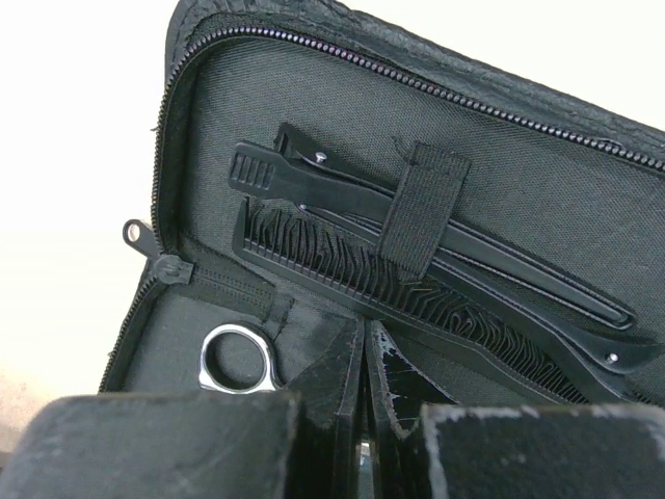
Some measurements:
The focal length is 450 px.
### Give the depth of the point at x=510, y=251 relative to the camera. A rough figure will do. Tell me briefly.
Relative to the camera, the point at x=510, y=251 sits at a depth of 0.13 m.

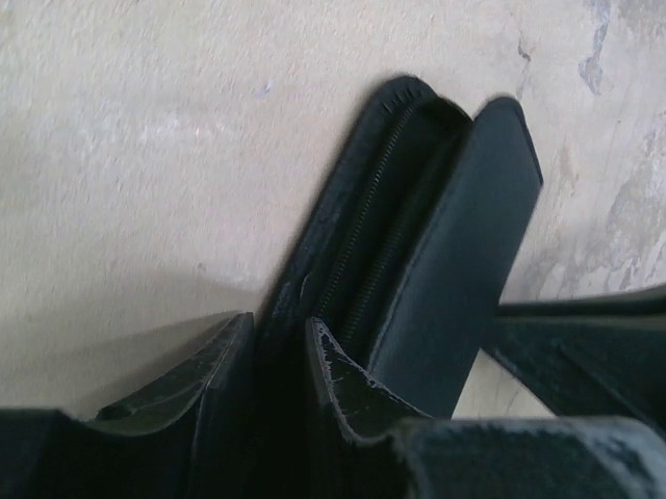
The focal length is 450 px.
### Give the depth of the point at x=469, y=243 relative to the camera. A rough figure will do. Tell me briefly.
Relative to the camera, the point at x=469, y=243 sits at a depth of 0.19 m.

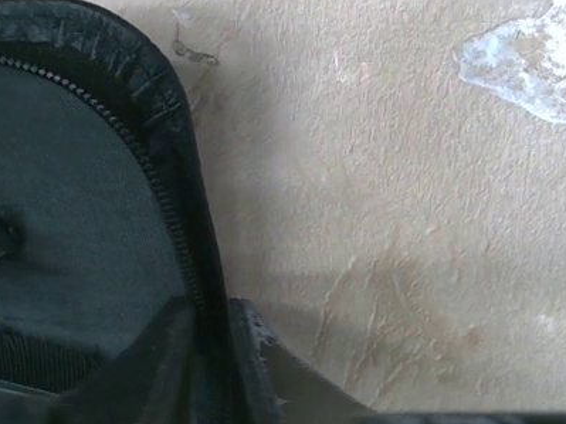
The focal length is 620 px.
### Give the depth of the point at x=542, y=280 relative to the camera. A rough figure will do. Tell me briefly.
Relative to the camera, the point at x=542, y=280 sits at a depth of 0.14 m.

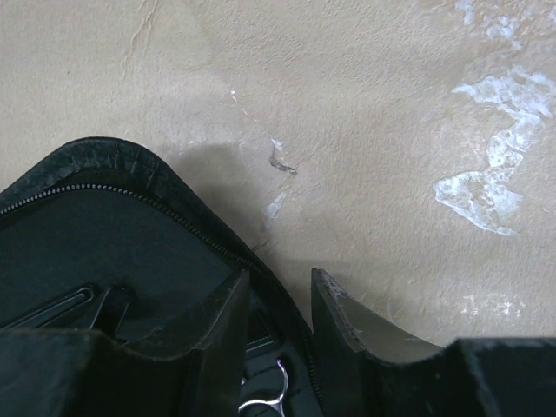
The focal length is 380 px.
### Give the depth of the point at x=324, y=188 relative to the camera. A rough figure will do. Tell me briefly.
Relative to the camera, the point at x=324, y=188 sits at a depth of 0.15 m.

